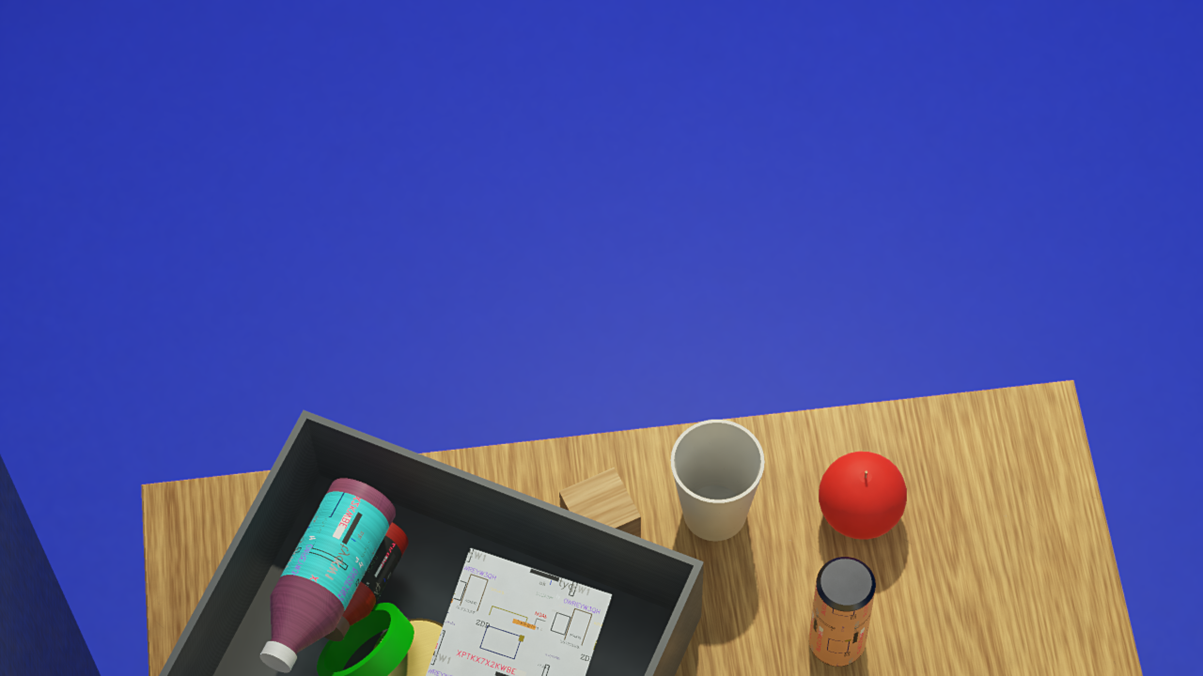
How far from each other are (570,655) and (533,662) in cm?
3.3

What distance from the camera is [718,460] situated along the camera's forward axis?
256.9 cm

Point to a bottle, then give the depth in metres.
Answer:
[325, 569], 2.405 metres

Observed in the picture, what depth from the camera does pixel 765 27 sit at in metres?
3.910

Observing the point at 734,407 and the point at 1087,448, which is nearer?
the point at 1087,448

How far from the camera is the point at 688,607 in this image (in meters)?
2.446

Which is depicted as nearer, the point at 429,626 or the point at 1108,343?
the point at 429,626

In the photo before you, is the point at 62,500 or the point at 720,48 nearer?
the point at 62,500

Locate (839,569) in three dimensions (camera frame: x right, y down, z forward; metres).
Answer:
(0.212, 0.206, 2.416)

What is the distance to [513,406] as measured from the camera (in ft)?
11.848

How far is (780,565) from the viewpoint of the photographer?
8.417 ft

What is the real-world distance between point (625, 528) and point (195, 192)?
56.38 inches

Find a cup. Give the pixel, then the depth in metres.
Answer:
(716, 477), 2.593 metres

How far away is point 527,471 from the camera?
2618 millimetres

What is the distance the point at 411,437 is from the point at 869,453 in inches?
45.47

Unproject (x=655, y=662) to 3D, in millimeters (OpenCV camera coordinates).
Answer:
(47, 285, 2390)

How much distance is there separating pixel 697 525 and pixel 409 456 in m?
0.281

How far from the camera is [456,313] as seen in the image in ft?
12.083

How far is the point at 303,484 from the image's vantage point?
2.576 m
